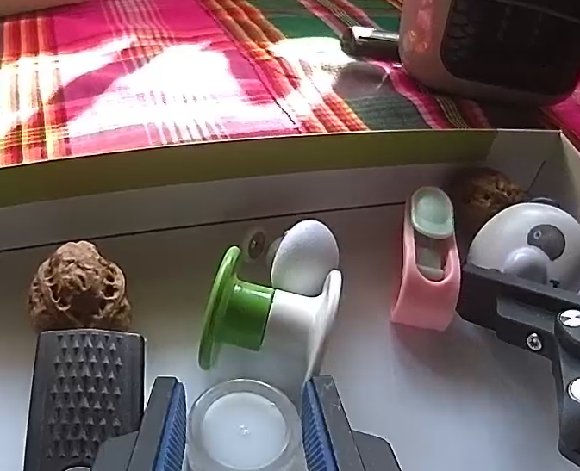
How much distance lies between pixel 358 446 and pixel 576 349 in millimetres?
62

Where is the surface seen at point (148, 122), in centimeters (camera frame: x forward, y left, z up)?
(21.5, 5.9, 4.8)

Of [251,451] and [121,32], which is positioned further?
[121,32]

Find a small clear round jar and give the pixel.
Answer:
(245, 438)

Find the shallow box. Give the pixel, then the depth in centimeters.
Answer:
(102, 169), 14.8 centimeters

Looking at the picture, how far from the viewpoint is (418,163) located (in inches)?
7.44

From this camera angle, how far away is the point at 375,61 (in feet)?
0.95

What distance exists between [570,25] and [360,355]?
21.1 centimetres

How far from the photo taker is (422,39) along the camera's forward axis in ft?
0.82

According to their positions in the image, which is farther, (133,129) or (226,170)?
(133,129)

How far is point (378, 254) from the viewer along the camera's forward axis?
184mm

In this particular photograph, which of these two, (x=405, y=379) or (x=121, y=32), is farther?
(x=121, y=32)

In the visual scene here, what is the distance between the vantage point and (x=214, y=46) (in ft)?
0.90

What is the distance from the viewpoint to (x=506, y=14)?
0.23 metres

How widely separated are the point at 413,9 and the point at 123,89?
147 millimetres

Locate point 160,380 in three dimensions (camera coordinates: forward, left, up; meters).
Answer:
(0.115, 0.029, -0.033)

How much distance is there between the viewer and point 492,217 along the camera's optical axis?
0.17m

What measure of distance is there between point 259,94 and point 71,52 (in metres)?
0.10

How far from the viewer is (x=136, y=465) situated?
84mm
